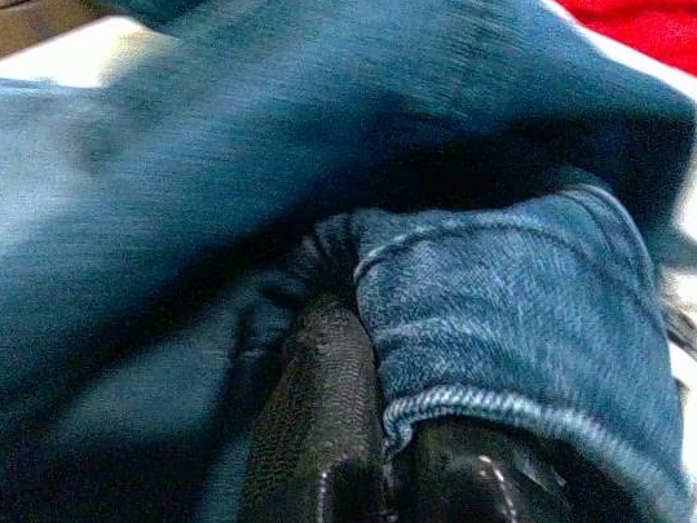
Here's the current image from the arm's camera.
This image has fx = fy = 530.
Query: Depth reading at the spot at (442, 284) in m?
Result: 0.072 m
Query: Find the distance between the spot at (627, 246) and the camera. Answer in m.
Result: 0.089 m
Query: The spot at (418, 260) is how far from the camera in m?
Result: 0.077 m
